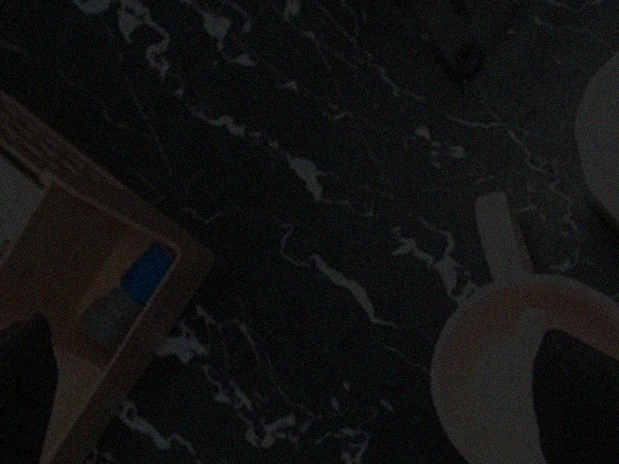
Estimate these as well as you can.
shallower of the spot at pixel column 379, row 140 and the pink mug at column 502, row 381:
The pink mug at column 502, row 381
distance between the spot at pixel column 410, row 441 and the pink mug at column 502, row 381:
79 mm
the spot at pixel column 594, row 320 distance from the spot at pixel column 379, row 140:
162 mm
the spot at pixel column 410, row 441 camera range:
432 mm
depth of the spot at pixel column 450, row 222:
436 mm
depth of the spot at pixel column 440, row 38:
386 mm
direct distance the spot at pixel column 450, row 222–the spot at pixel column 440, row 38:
100 mm
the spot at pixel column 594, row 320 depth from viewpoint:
341 mm
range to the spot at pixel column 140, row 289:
459 mm
